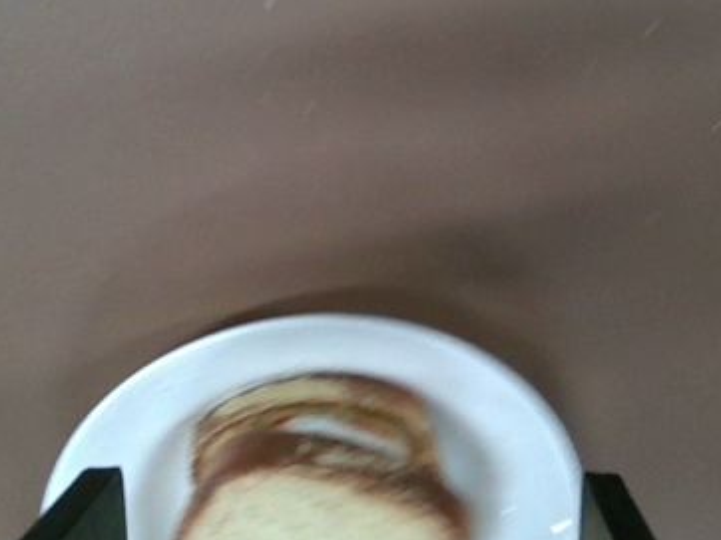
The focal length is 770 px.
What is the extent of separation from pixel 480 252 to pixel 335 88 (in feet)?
0.30

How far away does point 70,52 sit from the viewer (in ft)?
0.91

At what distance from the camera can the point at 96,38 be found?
27.6cm

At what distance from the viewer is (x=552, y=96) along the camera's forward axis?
0.955 feet

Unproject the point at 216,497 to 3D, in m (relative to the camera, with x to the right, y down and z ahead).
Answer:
(-0.049, 0.078, 0.276)

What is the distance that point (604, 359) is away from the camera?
0.34 metres

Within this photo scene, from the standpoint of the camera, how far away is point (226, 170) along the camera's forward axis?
299mm

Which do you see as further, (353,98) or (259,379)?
(259,379)

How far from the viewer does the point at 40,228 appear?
0.30 m

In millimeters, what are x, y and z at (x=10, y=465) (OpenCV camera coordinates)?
(-151, 84, 350)

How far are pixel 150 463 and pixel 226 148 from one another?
0.441 feet

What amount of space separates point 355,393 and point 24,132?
159 millimetres

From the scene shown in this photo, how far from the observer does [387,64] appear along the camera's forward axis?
0.932ft

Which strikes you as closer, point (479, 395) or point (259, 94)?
point (259, 94)

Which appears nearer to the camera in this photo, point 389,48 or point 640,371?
point 389,48

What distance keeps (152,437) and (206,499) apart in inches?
2.04

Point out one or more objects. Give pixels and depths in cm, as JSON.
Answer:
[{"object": "plate", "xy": [506, 427], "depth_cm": 31.9}]

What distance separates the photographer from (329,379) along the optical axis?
311mm
